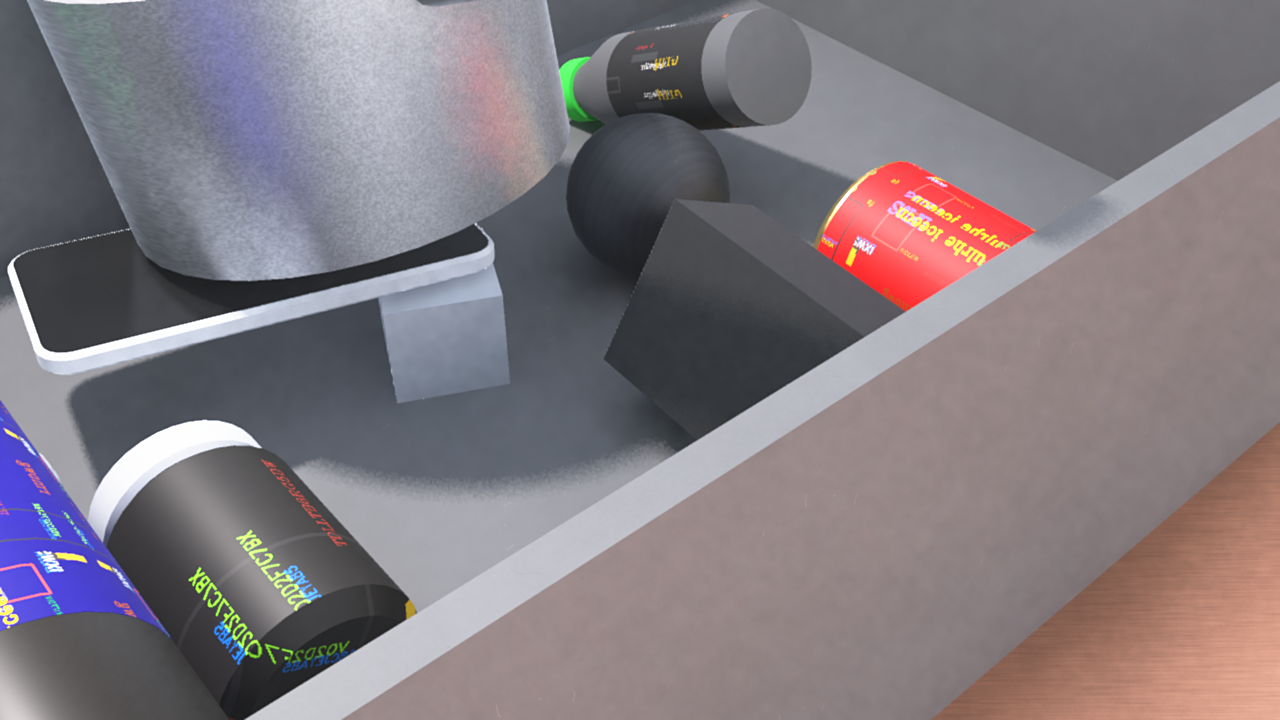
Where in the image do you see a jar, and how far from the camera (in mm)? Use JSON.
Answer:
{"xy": [241, 563], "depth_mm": 361}

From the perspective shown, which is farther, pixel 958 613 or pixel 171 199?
pixel 171 199

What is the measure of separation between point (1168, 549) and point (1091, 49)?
9.77 inches

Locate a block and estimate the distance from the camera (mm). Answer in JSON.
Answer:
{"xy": [446, 337], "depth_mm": 485}

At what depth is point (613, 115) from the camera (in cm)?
59.7

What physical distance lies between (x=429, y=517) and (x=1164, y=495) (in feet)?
0.811

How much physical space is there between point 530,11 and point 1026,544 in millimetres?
235

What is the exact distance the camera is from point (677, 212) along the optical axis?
455 millimetres

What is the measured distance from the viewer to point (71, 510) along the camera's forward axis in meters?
0.317

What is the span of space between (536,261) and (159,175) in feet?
0.589

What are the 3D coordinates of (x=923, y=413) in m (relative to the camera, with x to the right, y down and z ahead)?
(0.061, 0.011, 0.285)

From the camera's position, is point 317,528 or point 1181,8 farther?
point 1181,8

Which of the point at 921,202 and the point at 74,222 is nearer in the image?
the point at 921,202

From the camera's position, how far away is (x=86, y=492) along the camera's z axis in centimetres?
46.5

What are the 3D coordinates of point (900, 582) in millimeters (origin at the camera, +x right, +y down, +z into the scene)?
(64, 54, 326)

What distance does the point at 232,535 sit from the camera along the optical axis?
0.368m

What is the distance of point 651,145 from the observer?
20.28 inches

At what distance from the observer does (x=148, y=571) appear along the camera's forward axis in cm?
37.2

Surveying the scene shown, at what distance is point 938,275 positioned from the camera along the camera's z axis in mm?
467
